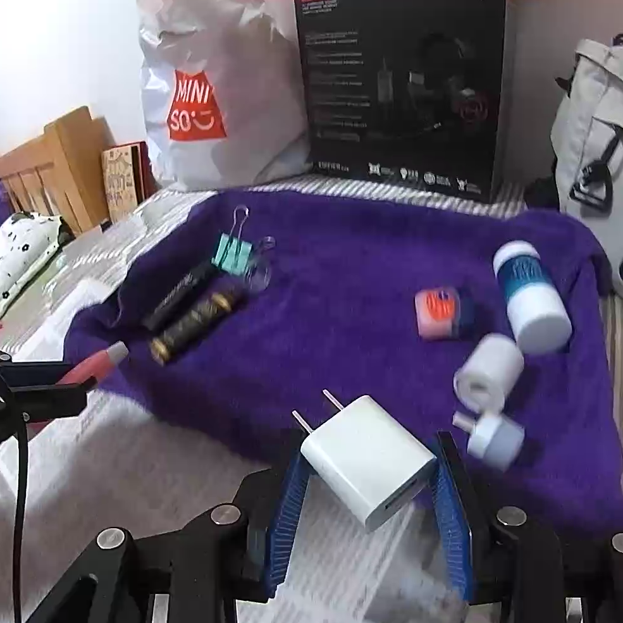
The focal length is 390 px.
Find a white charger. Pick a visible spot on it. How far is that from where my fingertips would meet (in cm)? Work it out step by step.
Where the fingertips would meet: at (372, 450), depth ~ 12.9 cm
White charger: at (373, 464), depth ~ 10.0 cm
Ahead = object depth - fingertip depth = 10.0 - 12.9 = -2.9 cm
Right of the fingertips ~ 0.0 cm
Down from the fingertips ~ -0.4 cm
Distance = sqrt(ahead**2 + right**2 + down**2) = sqrt((-2.9)**2 + 0.0**2 + (-0.4)**2) = 2.9 cm
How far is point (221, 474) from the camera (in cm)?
18.9
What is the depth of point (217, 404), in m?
0.18
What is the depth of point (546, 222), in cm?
26.9
